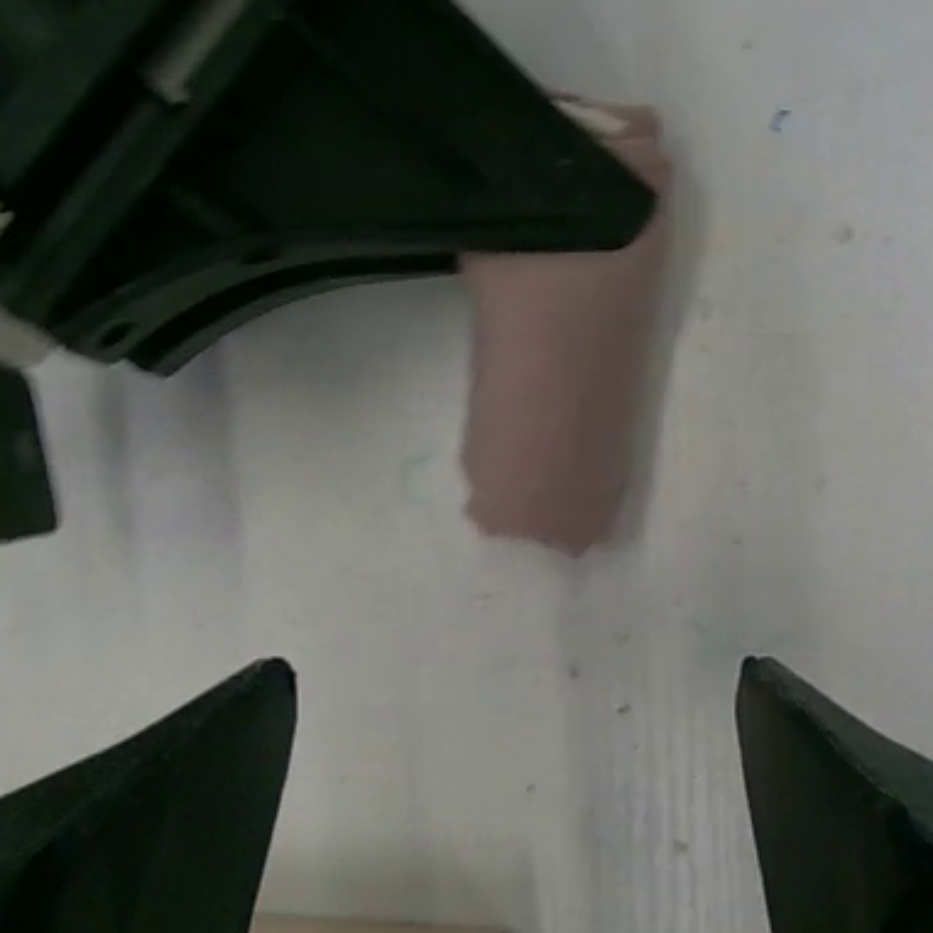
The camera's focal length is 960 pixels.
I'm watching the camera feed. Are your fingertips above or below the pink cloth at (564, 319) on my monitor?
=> Below
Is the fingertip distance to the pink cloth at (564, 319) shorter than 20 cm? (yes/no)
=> Yes
